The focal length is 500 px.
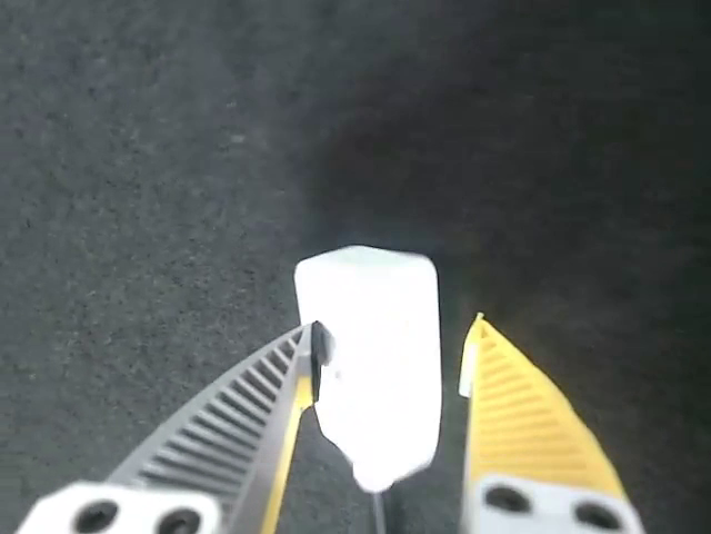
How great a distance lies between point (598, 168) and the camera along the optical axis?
11.1 centimetres

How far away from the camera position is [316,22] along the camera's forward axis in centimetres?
10.4

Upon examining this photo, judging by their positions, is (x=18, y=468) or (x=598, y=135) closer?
(x=598, y=135)

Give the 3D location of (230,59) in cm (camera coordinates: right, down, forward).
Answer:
(-2.4, -4.3, 10.7)

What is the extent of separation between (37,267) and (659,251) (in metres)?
0.150

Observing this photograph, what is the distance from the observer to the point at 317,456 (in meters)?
0.142

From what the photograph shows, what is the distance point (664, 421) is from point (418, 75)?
0.359ft

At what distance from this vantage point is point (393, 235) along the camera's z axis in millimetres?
119

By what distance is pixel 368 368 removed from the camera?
115 millimetres

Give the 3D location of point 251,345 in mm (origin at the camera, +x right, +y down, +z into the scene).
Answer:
(-24, 22, 131)

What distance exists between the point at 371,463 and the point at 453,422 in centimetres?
3.0

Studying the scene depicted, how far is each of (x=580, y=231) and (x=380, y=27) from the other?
0.063m

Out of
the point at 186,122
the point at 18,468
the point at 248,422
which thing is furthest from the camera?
the point at 18,468

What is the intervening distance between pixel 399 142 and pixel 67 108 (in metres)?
0.074

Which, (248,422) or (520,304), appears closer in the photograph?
(248,422)

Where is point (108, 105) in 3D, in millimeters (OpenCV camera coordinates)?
(-52, -34, 112)

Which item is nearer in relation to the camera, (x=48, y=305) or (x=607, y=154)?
(x=607, y=154)

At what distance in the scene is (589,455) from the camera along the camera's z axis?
0.082 metres

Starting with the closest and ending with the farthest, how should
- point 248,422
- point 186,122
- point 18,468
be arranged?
point 248,422 < point 186,122 < point 18,468

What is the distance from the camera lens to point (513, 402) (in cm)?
9.7

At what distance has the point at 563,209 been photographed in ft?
0.376

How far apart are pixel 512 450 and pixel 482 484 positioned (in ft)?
0.042

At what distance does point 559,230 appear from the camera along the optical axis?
4.58 inches
